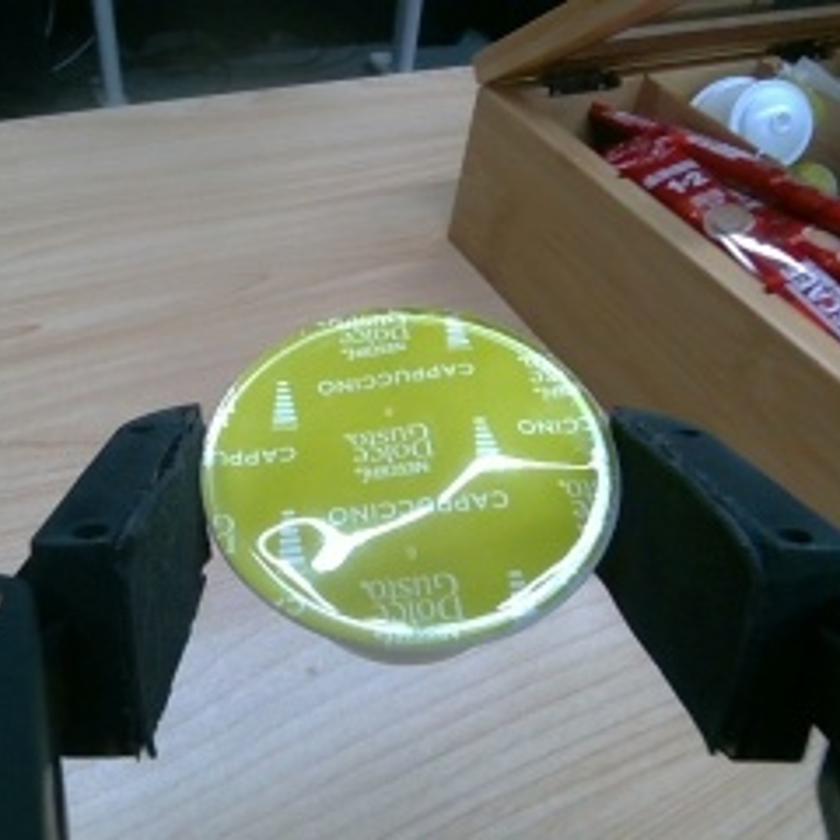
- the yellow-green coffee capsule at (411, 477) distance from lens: 8.5 cm.
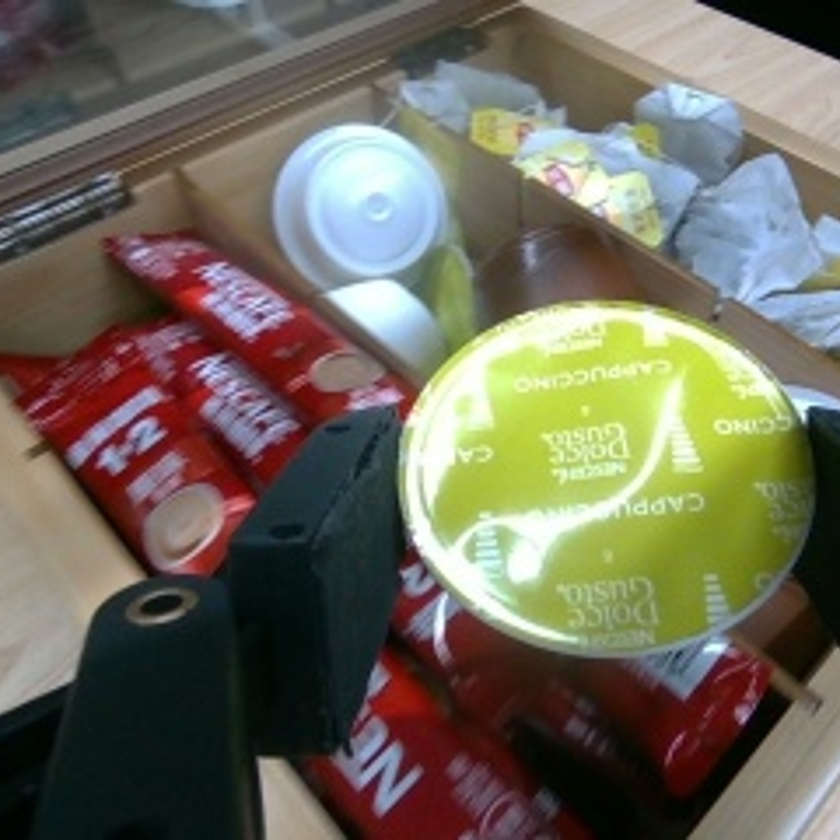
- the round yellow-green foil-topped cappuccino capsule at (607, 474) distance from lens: 8.7 cm.
